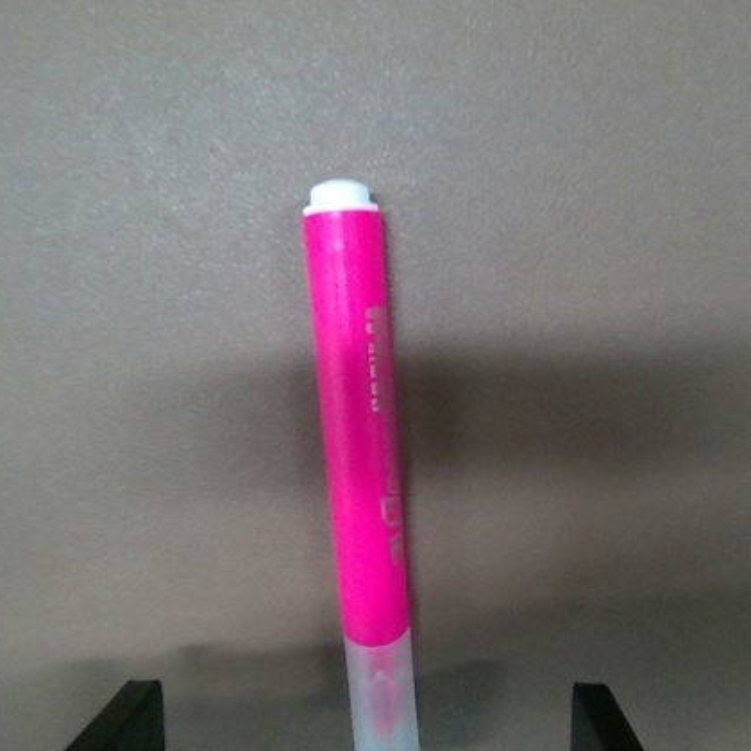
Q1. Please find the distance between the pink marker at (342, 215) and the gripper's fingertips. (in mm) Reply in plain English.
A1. The pink marker lies roughly 109 mm from the fingertips.

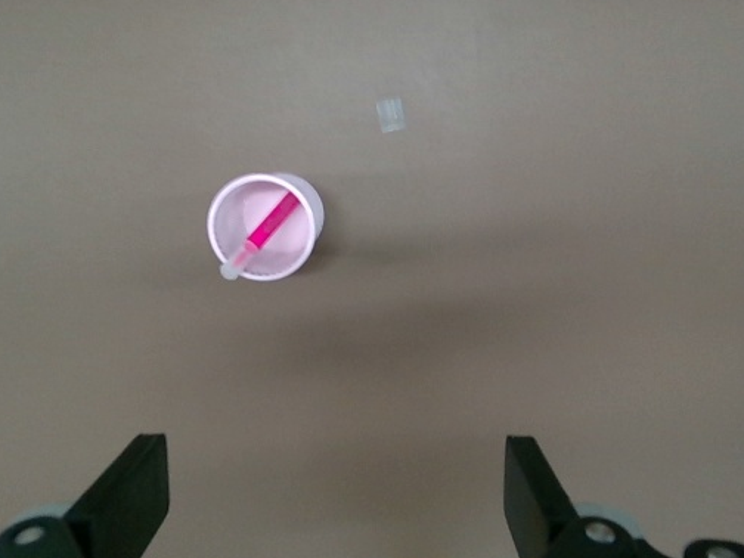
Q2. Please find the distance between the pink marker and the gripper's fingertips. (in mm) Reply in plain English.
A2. The pink marker lies roughly 342 mm from the fingertips.

